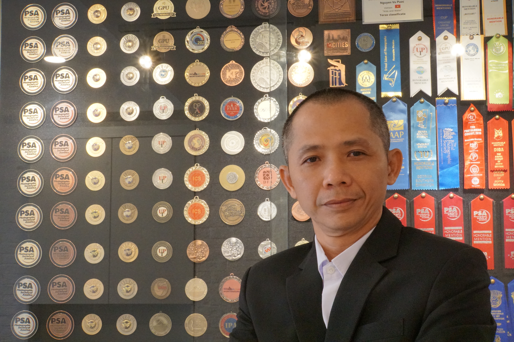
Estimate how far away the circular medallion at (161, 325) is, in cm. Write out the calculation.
Edges: (160, 312), (160, 336)
True span: about 5.9 cm
Span in the image = 336 - 312 = 24 px
Focal length: about 780 px
Distance = focal length * true span / span in the image = 780 * 5.9 / 24 = 191.8 cm
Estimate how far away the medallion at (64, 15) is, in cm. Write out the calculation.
Edges: (64, 2), (64, 29)
True span: about 6.8 cm
Span in the image = 29 - 2 = 27 px
Distance = focal length * true span / span in the image = 780 * 6.8 / 27 = 196.4 cm
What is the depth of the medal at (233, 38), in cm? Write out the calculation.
Edges: (231, 25), (231, 51)
True span: about 6.4 cm
Span in the image = 51 - 25 = 26 px
Distance = focal length * true span / span in the image = 780 * 6.4 / 26 = 192.0 cm
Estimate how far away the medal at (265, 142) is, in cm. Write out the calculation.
Edges: (265, 127), (265, 154)
True span: about 6.7 cm
Span in the image = 154 - 127 = 27 px
Distance = focal length * true span / span in the image = 780 * 6.7 / 27 = 193.6 cm
